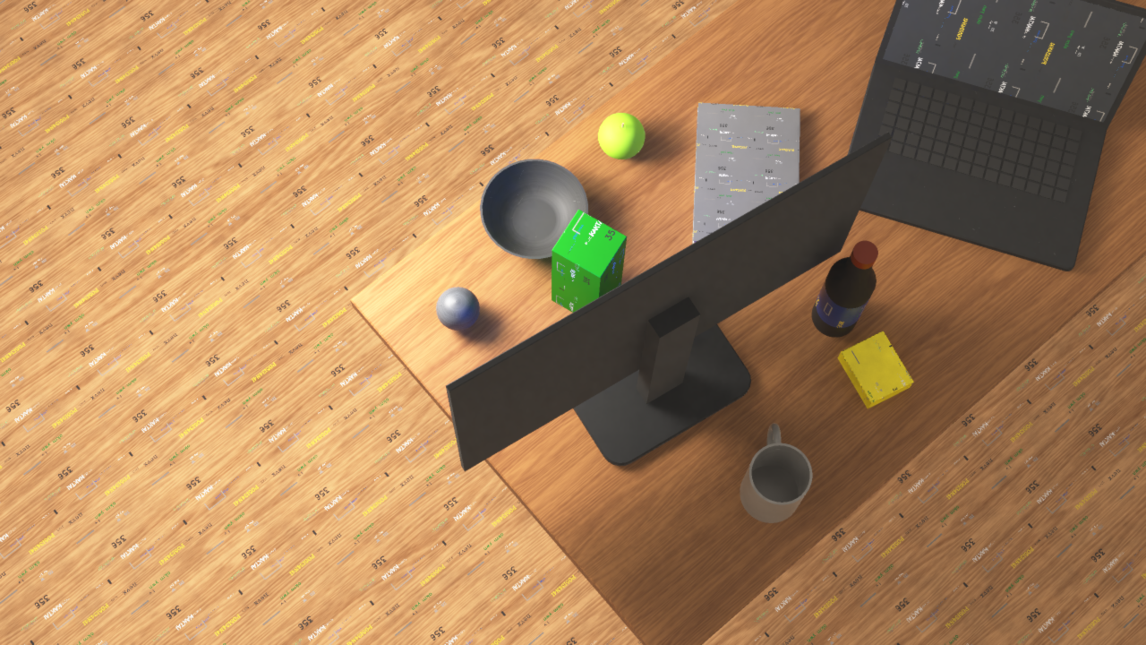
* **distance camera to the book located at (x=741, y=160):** 2.28 m
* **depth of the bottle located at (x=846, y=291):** 2.07 m
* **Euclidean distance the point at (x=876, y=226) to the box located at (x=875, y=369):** 0.21 m
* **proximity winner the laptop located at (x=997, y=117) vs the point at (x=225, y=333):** The laptop located at (x=997, y=117)
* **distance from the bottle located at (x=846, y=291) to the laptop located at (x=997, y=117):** 0.42 m
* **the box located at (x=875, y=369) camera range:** 2.17 m
